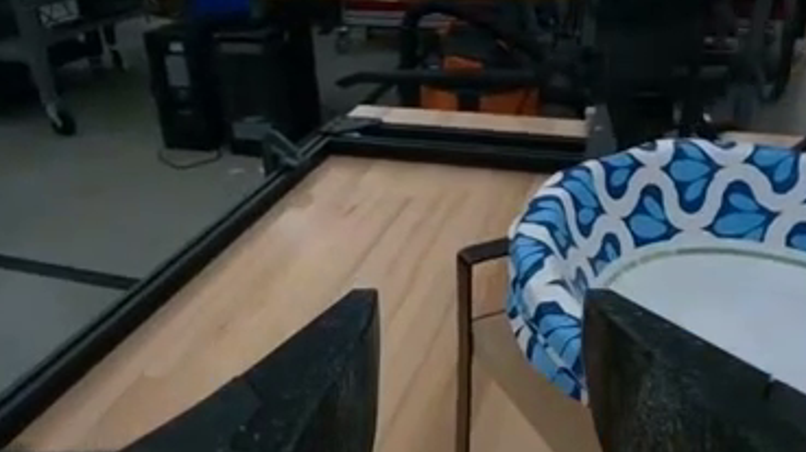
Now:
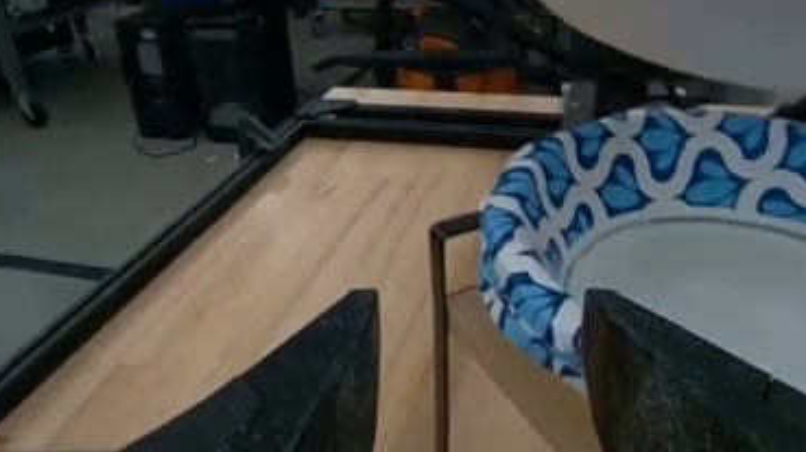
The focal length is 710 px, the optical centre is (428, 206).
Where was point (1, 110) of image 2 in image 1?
[31, 117]
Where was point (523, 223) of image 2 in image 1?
[552, 252]
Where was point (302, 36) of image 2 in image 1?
[327, 52]
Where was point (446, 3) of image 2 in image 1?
[471, 22]
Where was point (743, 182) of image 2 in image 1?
[772, 215]
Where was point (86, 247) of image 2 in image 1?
[112, 256]
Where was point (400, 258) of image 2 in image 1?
[422, 279]
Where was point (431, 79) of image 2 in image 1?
[455, 98]
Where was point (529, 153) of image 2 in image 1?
[558, 182]
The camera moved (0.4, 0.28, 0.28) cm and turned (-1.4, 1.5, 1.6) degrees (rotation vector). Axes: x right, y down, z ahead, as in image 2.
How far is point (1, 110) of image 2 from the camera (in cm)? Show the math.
Same point in image 1: (31, 117)
Lens distortion: small
With the camera's turn undone = (31, 117) rotated by (1.4, -1.5, -1.6) degrees = (2, 109)
Shift in x = 2 - 1 = 1 px, too small to triangulate
Estimated depth: about 374.2 cm
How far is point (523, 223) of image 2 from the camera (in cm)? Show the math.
Same point in image 1: (552, 252)
Lens distortion: small
With the camera's turn undone = (552, 252) rotated by (1.4, -1.5, -1.6) degrees = (534, 231)
Shift in x = 534 - 523 = 11 px
Pixels from centre = 534 - 428 = 106 px
Depth = (focal length * move right - pixels from centre * move ahead) / shift = (710 * 0.4 - 106 * 0.28) / 11 = (284 - 29.68) / 11 = 254.32 / 11 = 23.1 cm
